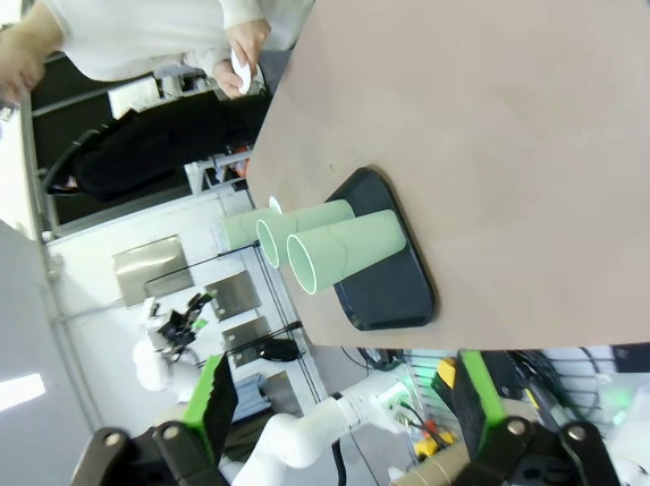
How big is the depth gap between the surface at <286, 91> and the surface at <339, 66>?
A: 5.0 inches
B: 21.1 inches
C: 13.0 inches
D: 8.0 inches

D

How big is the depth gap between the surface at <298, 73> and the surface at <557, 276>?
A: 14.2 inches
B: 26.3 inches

A

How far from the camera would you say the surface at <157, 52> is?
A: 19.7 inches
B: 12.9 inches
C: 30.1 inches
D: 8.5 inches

C

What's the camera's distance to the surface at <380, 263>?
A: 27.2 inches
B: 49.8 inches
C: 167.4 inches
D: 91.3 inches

A

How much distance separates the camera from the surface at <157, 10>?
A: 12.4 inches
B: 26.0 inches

B

